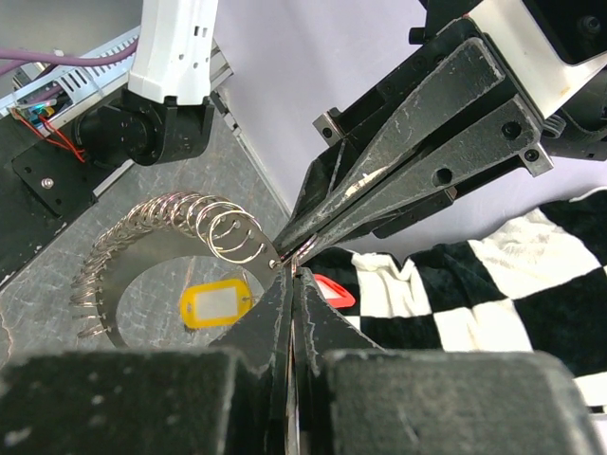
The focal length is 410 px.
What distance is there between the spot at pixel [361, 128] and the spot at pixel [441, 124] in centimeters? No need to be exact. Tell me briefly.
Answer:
roughly 4 cm
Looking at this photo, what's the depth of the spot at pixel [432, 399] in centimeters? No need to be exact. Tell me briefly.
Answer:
3 cm or so.
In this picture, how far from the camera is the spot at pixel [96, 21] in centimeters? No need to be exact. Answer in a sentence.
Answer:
I'd estimate 49 cm.
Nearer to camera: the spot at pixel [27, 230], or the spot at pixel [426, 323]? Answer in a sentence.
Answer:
It looks like the spot at pixel [27, 230] is nearer.
